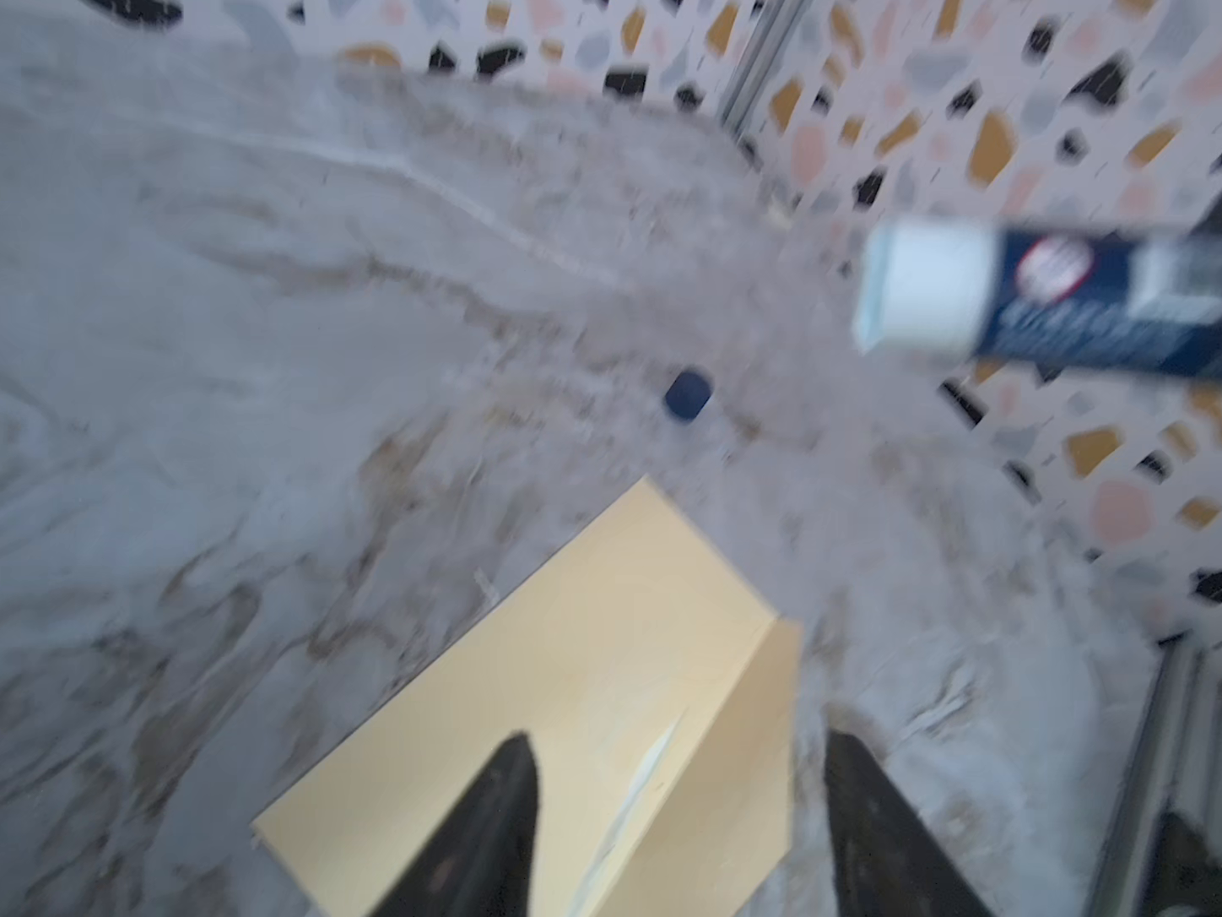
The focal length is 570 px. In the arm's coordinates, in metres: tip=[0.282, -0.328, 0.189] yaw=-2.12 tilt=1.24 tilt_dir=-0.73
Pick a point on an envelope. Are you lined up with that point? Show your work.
Envelope: at (587, 619)
Spot straight below the gripper: (465, 900)
Gap right in the picture ≈ 0.031 m
Gap up in the picture ≈ 0.105 m
Picture right, in the arm's axes = (cos(yaw), sin(yaw)) = (cos(-2.12), sin(-2.12)) = (-0.522, -0.853)
Picture up, in the arm's axes = (-sin(yaw), cos(yaw)) = (0.853, -0.522)
Move = gap right × picture right + gap up × picture up = 0.031 × (-0.522, -0.853) + 0.105 × (0.853, -0.522) = (0.073, -0.081) m
Goal = tip + move = (0.282, -0.328) + (0.073, -0.081) = (0.355, -0.409) m
Distance to move = √(0.073² + (-0.081)²) = 0.109 m
Lined up (within 0.02 m)? 0.109 ≥ 0.02, so no
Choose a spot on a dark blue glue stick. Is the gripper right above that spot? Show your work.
Dark blue glue stick: at (1026, 304)
Spot straight below the gripper: (465, 900)
Gap right in the picture ≈ 0.031 m
Gap up in the picture ≈ 0.058 m
Picture right, in the arm's axes = (cos(yaw), sin(yaw)) = (cos(-2.12), sin(-2.12)) = (-0.522, -0.853)
Picture up, in the arm's axes = (-sin(yaw), cos(yaw)) = (0.853, -0.522)
Move = gap right × picture right + gap up × picture up = 0.031 × (-0.522, -0.853) + 0.058 × (0.853, -0.522) = (0.033, -0.057) m
Goal = tip + move = (0.282, -0.328) + (0.033, -0.057) = (0.315, -0.385) m
Distance to move = √(0.033² + (-0.057)²) = 0.066 m
Lined up (within 0.02 m)? 0.066 ≥ 0.02, so no
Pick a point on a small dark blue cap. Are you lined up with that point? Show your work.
Small dark blue cap: at (689, 395)
Spot straight below the gripper: (465, 900)
Gap right in the picture ≈ 0.074 m
Gap up in the picture ≈ 0.246 m
Picture right, in the arm's axes = (cos(yaw), sin(yaw)) = (cos(-2.12), sin(-2.12)) = (-0.522, -0.853)
Picture up, in the arm's axes = (-sin(yaw), cos(yaw)) = (0.853, -0.522)
Move = gap right × picture right + gap up × picture up = 0.074 × (-0.522, -0.853) + 0.246 × (0.853, -0.522) = (0.171, -0.192) m
Goal = tip + move = (0.282, -0.328) + (0.171, -0.192) = (0.453, -0.520) m
Distance to move = √(0.171² + (-0.192)²) = 0.257 m
Lined up (within 0.02 m)? 0.257 ≥ 0.02, so no
